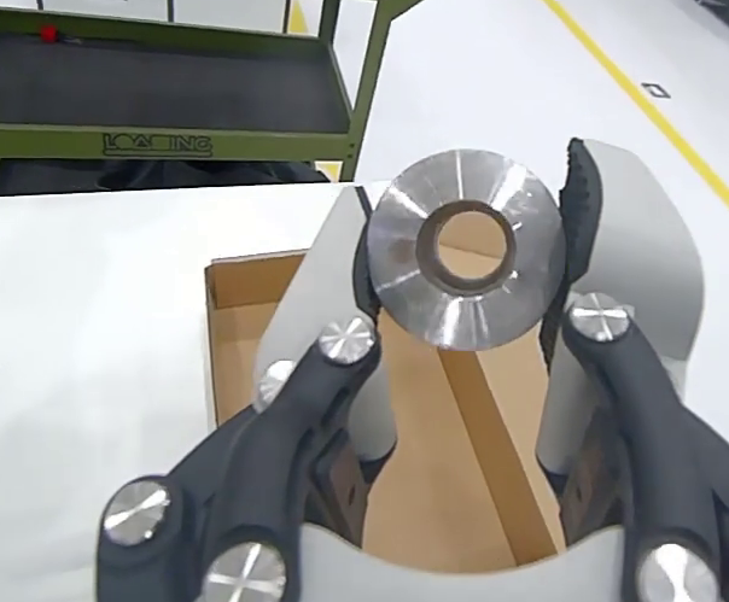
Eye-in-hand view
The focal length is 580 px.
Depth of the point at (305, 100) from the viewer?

around 1130 millimetres

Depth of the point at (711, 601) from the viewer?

around 56 millimetres

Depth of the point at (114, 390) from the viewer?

around 554 millimetres

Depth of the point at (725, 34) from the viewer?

around 2847 millimetres

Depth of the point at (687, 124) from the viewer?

around 2080 millimetres

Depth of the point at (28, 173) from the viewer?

around 1191 millimetres

